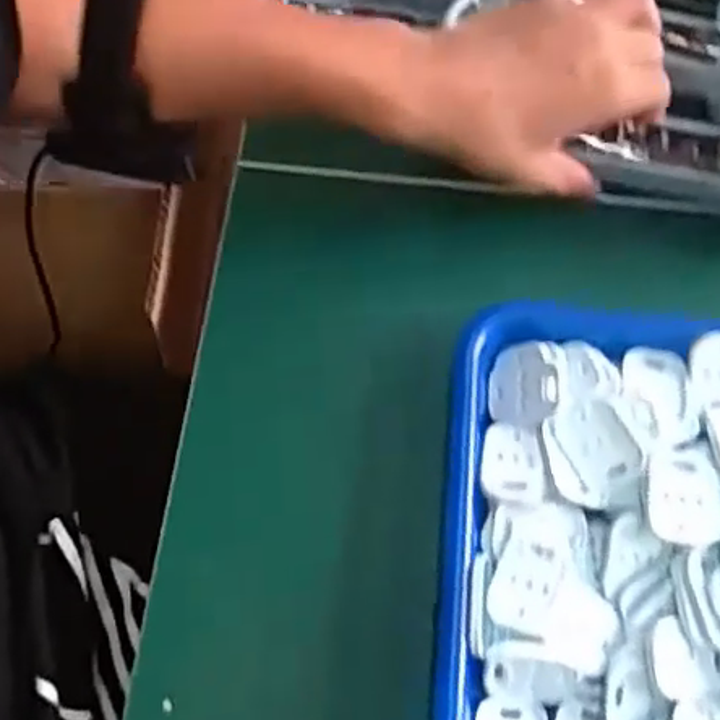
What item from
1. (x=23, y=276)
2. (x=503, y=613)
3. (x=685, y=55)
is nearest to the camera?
(x=503, y=613)

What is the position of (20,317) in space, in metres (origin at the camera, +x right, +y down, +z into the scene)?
(-0.197, -0.027, 0.528)

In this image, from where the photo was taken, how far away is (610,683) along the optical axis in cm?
39.0

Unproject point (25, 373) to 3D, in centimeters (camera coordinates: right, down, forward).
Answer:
(-19.7, 0.6, 54.0)

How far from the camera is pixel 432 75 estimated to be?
0.372 meters

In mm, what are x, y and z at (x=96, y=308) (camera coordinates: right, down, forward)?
(-154, -32, 532)

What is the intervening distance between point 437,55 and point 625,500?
0.210 m

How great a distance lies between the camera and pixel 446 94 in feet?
1.225

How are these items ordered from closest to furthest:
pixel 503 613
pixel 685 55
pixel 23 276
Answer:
pixel 503 613 < pixel 685 55 < pixel 23 276

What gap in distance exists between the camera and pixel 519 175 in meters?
0.412

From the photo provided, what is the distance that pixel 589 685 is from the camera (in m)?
0.397

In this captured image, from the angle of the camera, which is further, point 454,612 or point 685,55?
point 685,55

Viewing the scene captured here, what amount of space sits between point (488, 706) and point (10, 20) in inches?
13.43

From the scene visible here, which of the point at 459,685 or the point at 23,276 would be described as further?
the point at 23,276

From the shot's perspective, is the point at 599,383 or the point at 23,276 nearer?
the point at 599,383

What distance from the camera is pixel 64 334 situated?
0.535 m

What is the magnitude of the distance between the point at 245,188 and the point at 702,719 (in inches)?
13.20

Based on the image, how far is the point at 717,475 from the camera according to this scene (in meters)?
0.401

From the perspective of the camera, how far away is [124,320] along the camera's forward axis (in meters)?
0.535

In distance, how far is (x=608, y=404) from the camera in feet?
1.355

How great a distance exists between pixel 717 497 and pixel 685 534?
0.073 feet

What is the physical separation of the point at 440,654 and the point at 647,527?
0.105 m

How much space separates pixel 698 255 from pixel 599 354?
0.336 feet
